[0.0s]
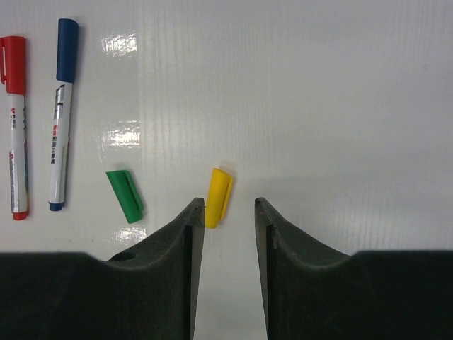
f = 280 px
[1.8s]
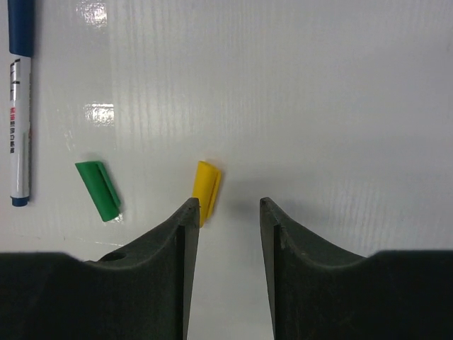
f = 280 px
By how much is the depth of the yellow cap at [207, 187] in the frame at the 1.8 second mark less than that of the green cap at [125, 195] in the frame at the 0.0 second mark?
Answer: 36 millimeters
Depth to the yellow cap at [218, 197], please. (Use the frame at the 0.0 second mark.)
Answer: Roughly 188 millimeters
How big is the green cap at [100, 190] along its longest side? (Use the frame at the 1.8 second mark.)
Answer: Roughly 40 millimeters
